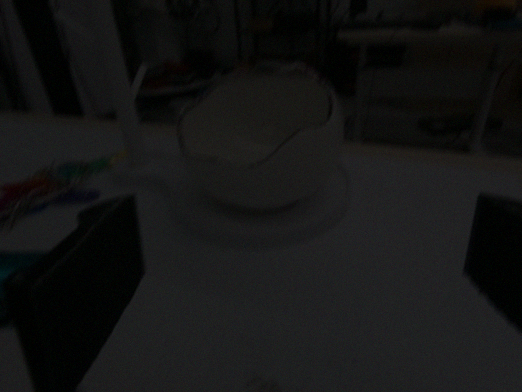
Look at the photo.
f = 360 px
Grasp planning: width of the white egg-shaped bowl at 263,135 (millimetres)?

119 mm

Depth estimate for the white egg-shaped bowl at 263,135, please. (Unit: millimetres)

319 mm

